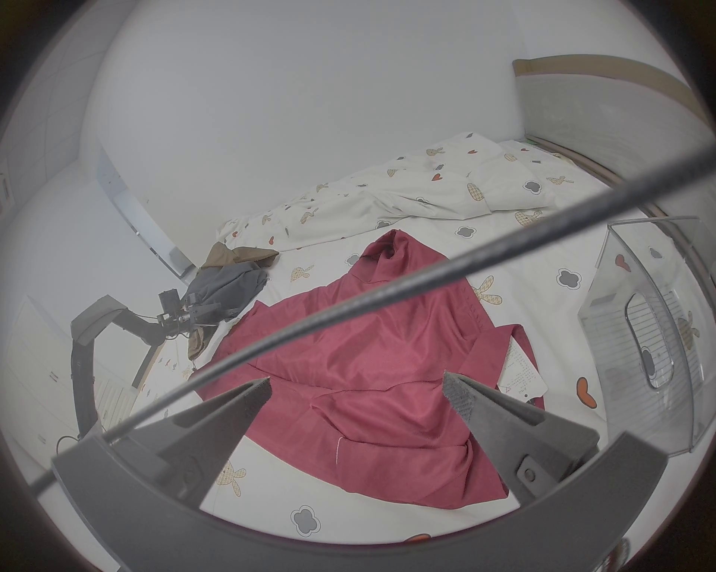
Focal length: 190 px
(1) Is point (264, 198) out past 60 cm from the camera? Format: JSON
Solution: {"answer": true}
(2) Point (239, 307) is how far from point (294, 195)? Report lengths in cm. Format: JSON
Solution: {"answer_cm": 79.0}
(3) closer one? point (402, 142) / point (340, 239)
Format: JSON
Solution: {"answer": "point (340, 239)"}
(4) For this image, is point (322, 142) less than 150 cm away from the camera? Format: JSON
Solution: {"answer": true}
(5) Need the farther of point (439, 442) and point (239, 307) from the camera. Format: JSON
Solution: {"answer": "point (239, 307)"}
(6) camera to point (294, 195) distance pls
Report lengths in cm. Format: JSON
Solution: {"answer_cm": 107.1}
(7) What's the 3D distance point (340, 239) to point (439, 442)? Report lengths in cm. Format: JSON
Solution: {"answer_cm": 57.2}
